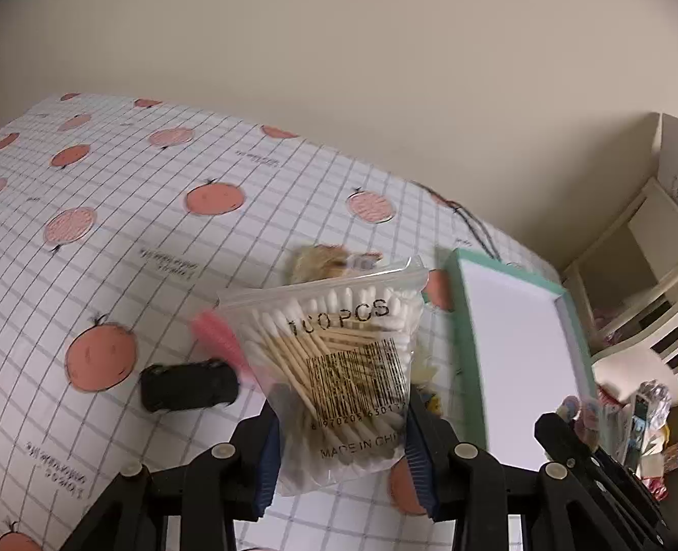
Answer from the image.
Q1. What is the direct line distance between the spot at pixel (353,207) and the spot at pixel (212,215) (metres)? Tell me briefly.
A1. Looks like 0.174 m.

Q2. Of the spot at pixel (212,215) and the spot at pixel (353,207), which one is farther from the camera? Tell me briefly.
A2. It's the spot at pixel (353,207).

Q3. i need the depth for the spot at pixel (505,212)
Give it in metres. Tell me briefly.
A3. That's 0.541 m.

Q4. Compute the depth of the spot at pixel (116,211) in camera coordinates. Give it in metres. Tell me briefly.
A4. About 0.285 m.

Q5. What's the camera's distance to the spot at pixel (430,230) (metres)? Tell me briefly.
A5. About 0.418 m.

